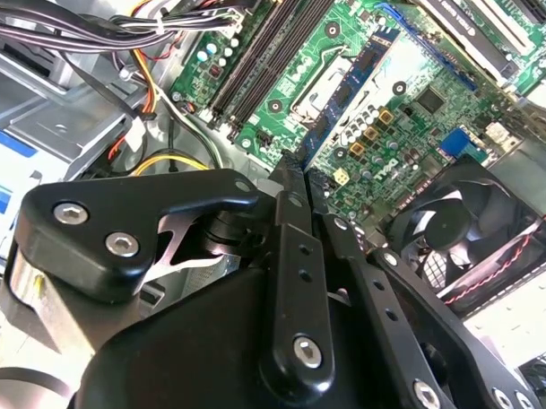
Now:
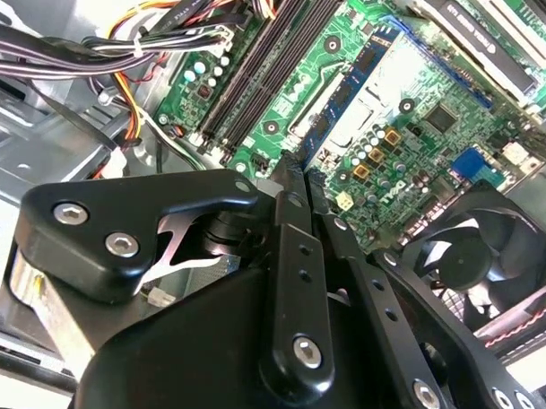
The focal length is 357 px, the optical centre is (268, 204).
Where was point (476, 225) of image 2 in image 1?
[460, 196]
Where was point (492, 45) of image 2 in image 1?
[473, 29]
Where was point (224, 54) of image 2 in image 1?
[234, 36]
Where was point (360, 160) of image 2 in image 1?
[356, 138]
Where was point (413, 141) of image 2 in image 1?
[405, 121]
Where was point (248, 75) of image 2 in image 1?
[256, 56]
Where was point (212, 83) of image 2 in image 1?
[223, 63]
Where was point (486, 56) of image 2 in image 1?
[467, 39]
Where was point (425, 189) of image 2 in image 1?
[415, 166]
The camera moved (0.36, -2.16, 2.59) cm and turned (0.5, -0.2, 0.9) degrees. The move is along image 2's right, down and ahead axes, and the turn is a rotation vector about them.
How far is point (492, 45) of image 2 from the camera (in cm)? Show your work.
In image 1: (473, 29)
Lens distortion: small
Without the rotation = (473, 29) rotated by (-0.5, 0.2, -0.9) degrees = (471, 29)
Disparity in x = 471 - 492 = -21 px
Pixels from centre = 471 - 268 = 203 px
Depth = (focal length · move right - pixels from centre · move ahead) / disparity = (357 · 0.36 - 203 · 2.59) / (-21) = (128.52 - 525.77) / (-21) = -397.25 / (-21) = 18.9 cm
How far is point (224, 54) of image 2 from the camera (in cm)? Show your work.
In image 1: (234, 36)
Lens distortion: small
Without the rotation = (234, 36) rotated by (-0.5, 0.2, -0.9) degrees = (233, 40)
Disparity in y = 40 - 54 = -14 px
Pixels from centre = 40 - 204 = -164 px
Depth = (focal length · move down - pixels from centre · move ahead) / disparity = (357 · (-2.16) - (-164) · 2.59) / (-14) = (-771.12 - (-424.76)) / (-14) = -346.36 / (-14) = 24.7 cm
